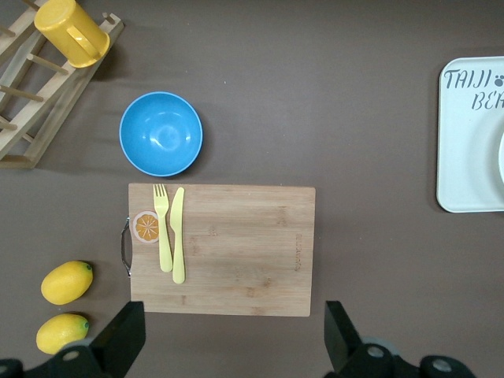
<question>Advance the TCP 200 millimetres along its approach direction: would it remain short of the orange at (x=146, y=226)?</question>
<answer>yes</answer>
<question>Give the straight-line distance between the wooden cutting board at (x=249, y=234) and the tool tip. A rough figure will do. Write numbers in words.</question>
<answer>three hundred eighty-one millimetres</answer>
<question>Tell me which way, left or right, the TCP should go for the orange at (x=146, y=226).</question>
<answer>left</answer>
